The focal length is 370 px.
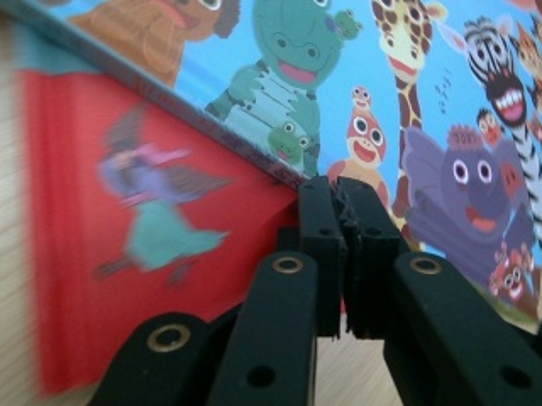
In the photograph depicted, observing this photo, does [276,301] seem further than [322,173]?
No

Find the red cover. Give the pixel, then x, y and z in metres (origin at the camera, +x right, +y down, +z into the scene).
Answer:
[131, 254], at (-0.035, 0.013, 0.094)

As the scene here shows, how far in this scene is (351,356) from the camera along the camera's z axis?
0.12 metres

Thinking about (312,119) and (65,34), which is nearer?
(65,34)

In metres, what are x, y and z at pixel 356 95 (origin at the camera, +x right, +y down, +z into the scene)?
(0.029, -0.036, 0.122)

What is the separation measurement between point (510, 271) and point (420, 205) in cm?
6.5

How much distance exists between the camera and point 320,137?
109 mm

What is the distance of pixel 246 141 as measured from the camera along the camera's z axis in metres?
0.10

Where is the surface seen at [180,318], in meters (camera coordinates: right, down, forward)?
(-0.015, 0.019, 0.062)

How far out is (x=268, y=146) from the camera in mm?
99

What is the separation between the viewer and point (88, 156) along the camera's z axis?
0.09m

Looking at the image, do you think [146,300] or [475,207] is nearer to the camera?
[146,300]

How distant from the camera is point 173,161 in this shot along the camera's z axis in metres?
0.10

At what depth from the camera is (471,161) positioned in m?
0.15

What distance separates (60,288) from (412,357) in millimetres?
78

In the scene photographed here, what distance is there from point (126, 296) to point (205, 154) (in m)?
0.04

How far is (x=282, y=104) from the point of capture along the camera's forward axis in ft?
0.34

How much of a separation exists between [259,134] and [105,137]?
0.128ft
